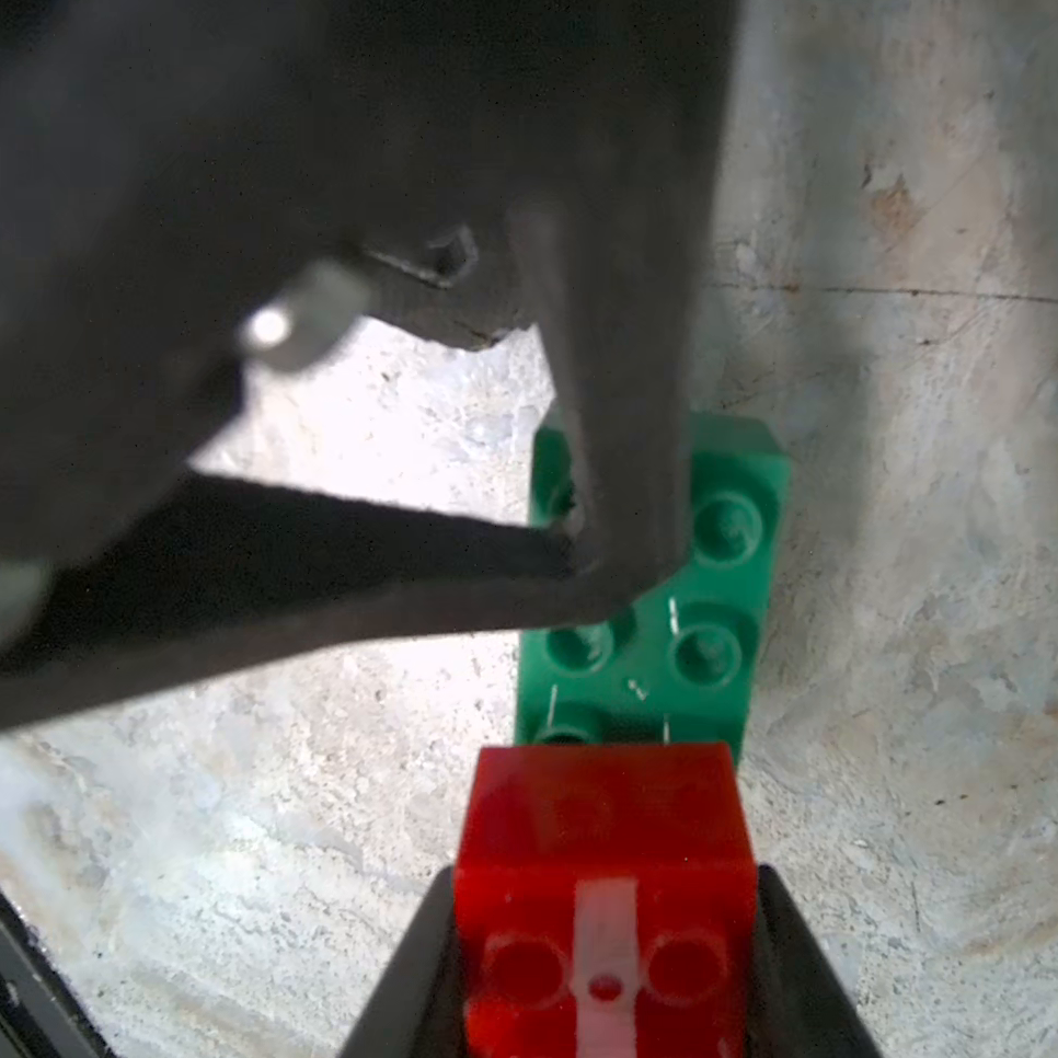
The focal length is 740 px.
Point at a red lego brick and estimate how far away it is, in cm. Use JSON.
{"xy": [609, 874], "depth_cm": 7.7}
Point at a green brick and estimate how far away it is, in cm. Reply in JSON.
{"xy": [637, 678], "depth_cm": 9.5}
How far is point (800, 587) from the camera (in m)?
0.136
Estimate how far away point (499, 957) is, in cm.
7.7
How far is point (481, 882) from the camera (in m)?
0.077
